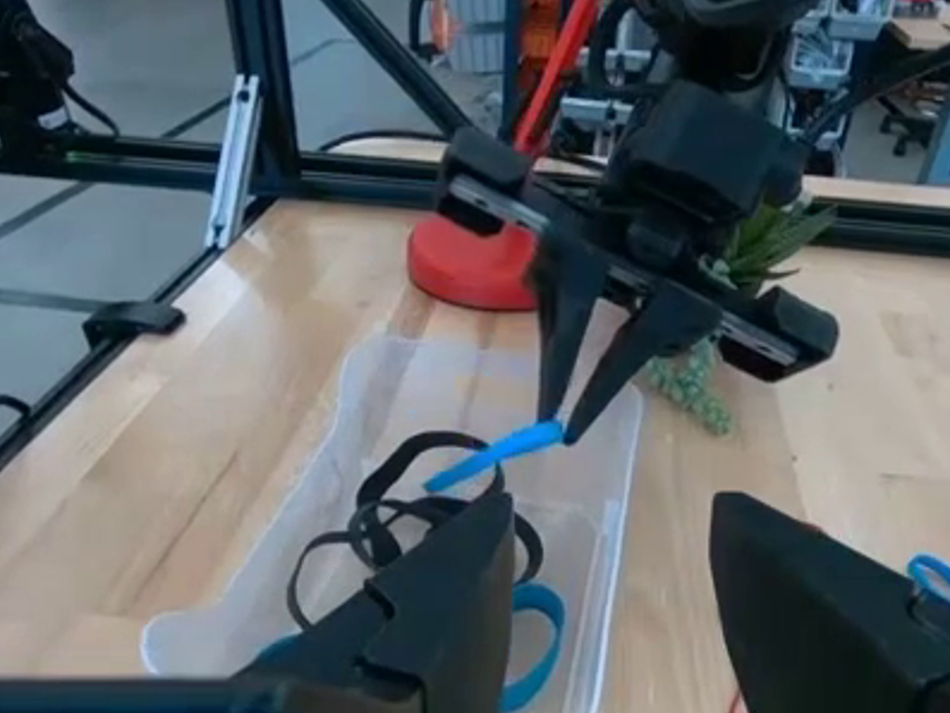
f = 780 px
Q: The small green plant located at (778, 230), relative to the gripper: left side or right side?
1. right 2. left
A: 1
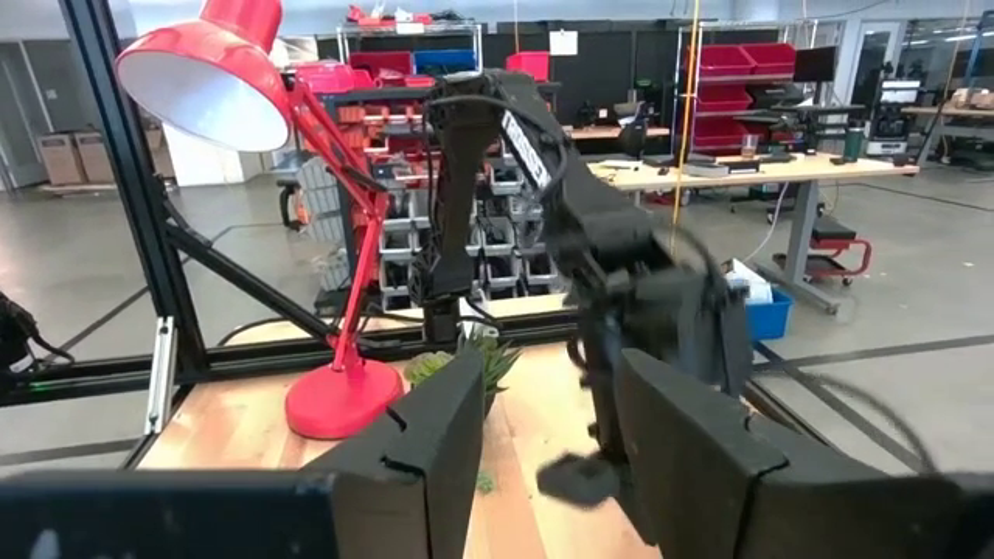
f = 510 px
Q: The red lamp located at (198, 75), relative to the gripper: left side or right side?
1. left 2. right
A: 1
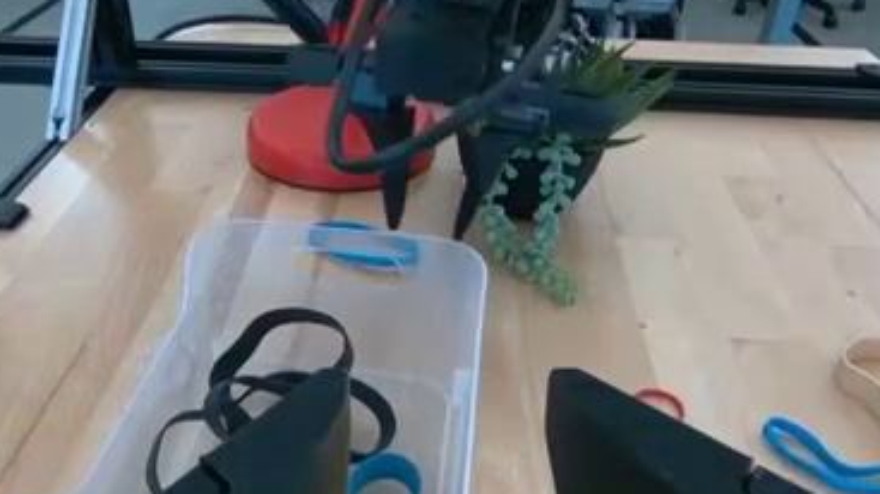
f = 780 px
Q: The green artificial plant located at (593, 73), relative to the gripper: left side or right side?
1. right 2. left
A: 1
